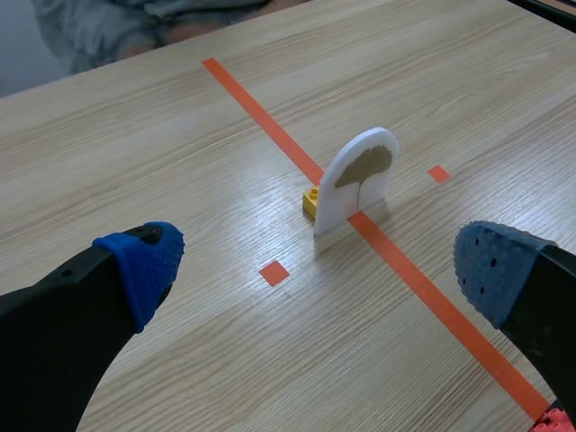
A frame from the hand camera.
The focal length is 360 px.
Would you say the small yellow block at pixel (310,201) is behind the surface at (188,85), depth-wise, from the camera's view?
Nope.
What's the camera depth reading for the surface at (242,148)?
0.400 m.
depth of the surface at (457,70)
0.498 m.
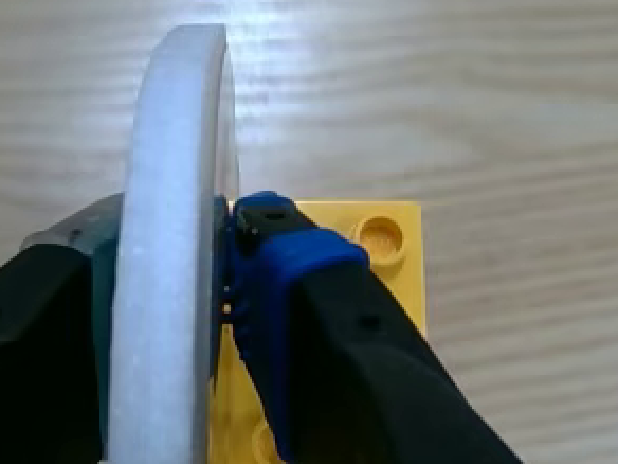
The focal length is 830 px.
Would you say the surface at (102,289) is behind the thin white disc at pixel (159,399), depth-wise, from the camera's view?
Yep.
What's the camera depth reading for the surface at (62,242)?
0.102 m.
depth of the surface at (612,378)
0.199 m.
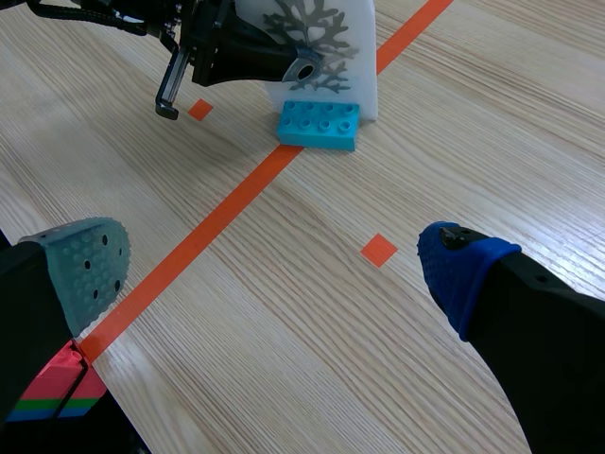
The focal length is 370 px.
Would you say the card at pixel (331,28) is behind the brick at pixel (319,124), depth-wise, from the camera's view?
Nope.
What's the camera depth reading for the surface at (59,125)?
0.380 m.
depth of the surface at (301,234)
0.294 m.
